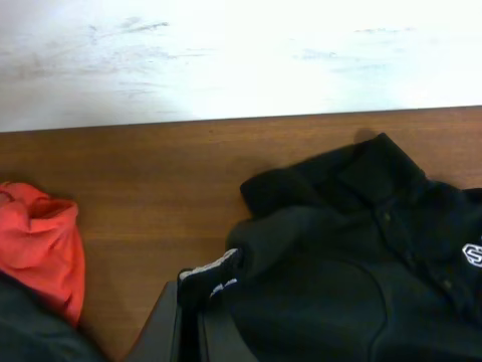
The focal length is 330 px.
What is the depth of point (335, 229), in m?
0.341
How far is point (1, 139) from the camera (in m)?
0.445
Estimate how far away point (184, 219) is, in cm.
39.1
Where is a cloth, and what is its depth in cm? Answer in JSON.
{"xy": [19, 231], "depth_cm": 35.5}
